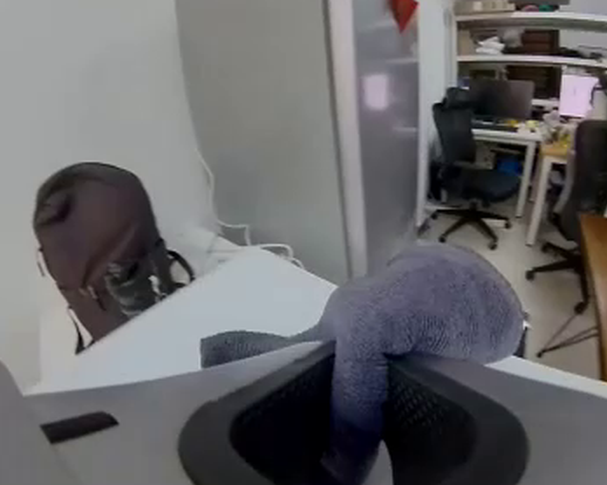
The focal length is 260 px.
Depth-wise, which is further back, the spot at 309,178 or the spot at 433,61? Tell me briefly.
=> The spot at 433,61 is farther.
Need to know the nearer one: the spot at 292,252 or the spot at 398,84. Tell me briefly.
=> Going with the spot at 398,84.
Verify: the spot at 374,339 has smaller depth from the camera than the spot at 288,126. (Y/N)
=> Y
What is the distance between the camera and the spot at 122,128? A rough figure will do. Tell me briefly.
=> Close to 68 centimeters.
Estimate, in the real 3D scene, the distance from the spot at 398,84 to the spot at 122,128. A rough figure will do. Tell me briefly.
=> Approximately 79 centimeters.
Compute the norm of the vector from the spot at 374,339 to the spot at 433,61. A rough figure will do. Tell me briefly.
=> About 247 centimeters.
